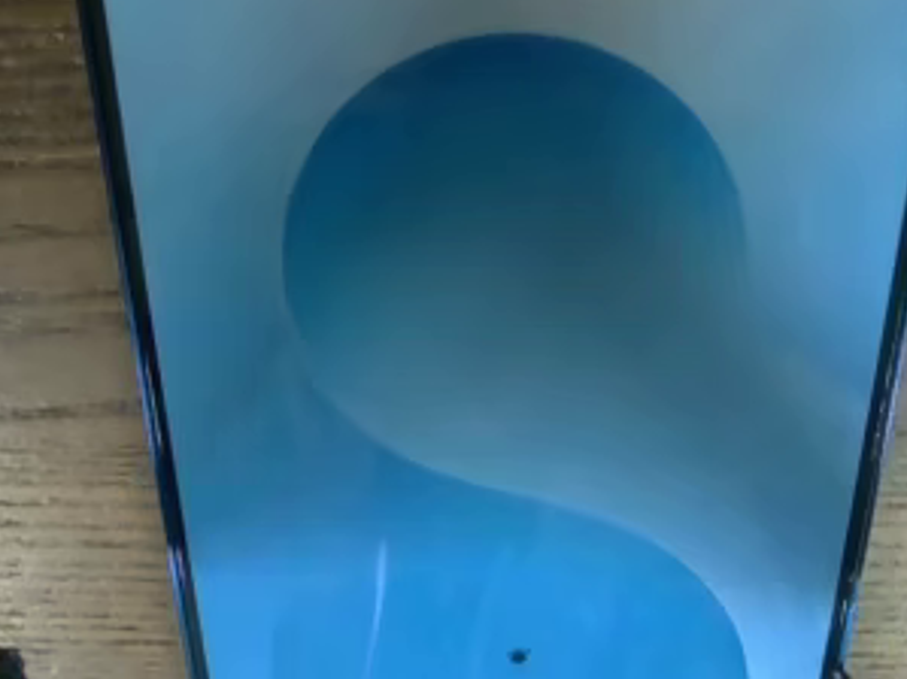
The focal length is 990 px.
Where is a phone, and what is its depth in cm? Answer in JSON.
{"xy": [523, 50], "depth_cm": 8.9}
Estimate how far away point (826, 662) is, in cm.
11.8
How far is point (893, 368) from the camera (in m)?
0.104
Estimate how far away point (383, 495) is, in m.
0.107
